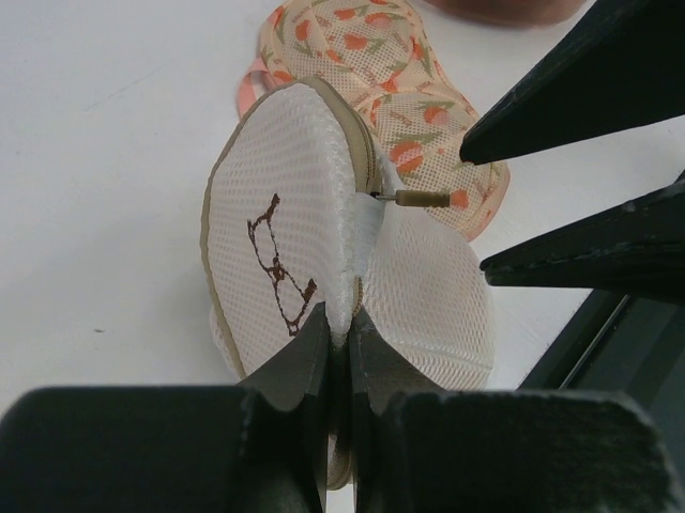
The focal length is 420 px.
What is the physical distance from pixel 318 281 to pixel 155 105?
1.134 ft

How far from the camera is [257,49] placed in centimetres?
42.8

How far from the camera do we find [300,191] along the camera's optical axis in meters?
0.14

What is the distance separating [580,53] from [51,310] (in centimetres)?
36.9

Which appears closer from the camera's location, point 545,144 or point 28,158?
point 545,144

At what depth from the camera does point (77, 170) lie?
35.8cm

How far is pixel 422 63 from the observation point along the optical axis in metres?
0.41

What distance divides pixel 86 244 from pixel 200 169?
0.11 metres

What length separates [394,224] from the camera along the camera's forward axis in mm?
186

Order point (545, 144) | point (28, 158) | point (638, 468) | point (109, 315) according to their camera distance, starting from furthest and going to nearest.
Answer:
point (28, 158) → point (109, 315) → point (545, 144) → point (638, 468)

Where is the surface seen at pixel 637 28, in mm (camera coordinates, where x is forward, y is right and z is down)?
(87, 61, -49)

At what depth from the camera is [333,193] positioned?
121mm

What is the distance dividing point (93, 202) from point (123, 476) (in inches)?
15.05

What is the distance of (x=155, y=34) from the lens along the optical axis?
0.41 m

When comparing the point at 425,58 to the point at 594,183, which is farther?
the point at 594,183

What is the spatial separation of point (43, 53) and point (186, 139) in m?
0.16

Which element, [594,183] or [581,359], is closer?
[581,359]

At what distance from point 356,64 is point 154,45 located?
0.20 metres

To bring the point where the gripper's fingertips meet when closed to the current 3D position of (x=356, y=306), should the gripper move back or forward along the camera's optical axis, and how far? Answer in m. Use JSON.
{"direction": "back", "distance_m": 0.031}

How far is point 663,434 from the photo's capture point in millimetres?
363

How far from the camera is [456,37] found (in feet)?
1.57

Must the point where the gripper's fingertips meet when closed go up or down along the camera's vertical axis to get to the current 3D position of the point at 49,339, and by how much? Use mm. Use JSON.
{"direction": "down", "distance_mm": 40}

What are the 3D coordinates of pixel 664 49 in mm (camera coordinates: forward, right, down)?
(93, 71, -48)

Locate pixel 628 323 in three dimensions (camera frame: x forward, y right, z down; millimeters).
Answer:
(396, 271, 57)

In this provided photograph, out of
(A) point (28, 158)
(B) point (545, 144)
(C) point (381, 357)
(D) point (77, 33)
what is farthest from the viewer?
(D) point (77, 33)

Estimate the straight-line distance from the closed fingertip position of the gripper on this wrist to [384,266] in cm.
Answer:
3.3

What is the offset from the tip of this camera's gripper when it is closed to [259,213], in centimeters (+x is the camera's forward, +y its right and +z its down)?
(2.4, -3.3, -3.8)
